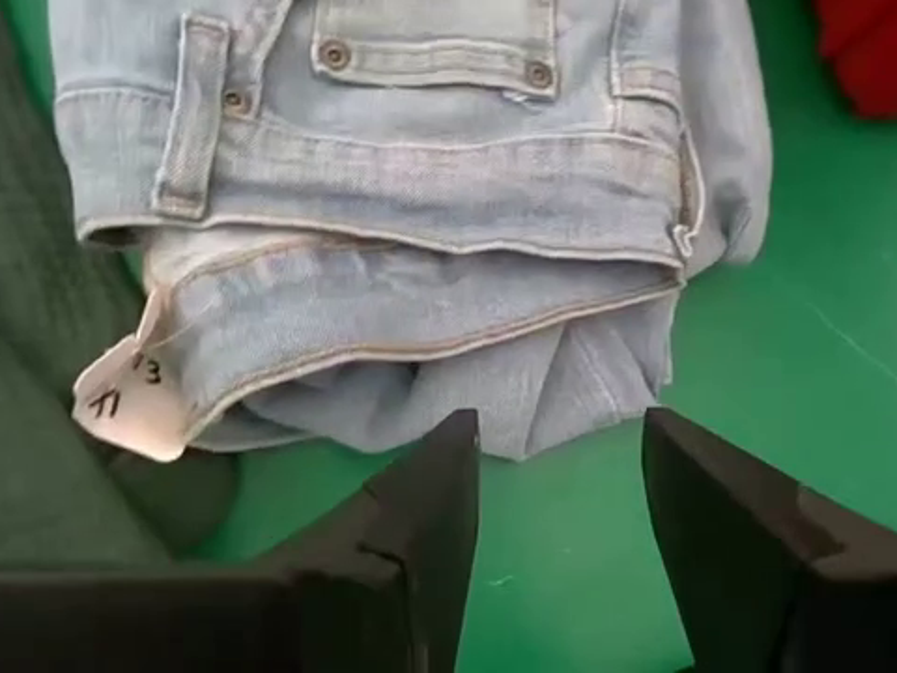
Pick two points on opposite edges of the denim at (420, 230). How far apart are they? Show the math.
Actual size: about 22.0 cm
Edge pixels: (75, 230), (765, 230)
Apparent size = 765 - 75 = 690 px
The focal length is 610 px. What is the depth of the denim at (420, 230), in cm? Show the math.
Depth = focal length * actual size / apparent size = 610 * 22.0 / 690 = 19.4 cm
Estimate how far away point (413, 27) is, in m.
0.194
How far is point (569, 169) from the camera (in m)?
0.188
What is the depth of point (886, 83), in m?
0.260
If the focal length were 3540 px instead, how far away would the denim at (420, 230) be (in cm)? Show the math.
Depth = focal length * actual size / apparent size = 3540 * 22.0 / 690 = 112.9 cm
